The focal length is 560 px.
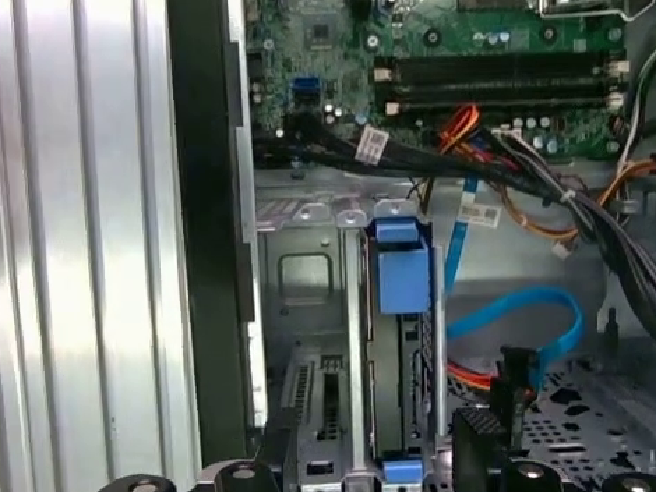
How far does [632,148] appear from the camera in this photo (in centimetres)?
34.8

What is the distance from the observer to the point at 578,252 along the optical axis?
38.8 centimetres

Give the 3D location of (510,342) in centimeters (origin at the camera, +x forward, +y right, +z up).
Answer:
(40.1, 13.2, -6.9)

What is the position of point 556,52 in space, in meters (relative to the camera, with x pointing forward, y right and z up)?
(0.344, 0.146, 0.124)

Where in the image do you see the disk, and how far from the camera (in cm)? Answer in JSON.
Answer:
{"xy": [399, 358], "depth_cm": 24.3}

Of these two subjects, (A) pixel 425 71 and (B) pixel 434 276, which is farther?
(A) pixel 425 71

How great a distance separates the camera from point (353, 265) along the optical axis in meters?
0.233

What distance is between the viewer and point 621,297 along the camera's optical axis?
1.081ft

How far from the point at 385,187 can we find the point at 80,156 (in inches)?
8.36

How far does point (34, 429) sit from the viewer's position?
0.417m

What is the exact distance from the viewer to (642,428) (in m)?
0.295

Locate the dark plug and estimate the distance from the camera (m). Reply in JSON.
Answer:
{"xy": [512, 370], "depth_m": 0.208}

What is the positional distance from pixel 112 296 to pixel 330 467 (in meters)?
0.218

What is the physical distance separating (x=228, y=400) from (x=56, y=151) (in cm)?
25.2

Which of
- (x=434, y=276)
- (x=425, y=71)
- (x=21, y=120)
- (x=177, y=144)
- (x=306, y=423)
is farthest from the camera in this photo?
(x=21, y=120)

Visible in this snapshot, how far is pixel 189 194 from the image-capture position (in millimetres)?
208

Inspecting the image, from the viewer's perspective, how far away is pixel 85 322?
0.403 metres

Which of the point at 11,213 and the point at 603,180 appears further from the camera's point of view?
the point at 11,213

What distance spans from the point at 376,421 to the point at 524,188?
15.4 cm
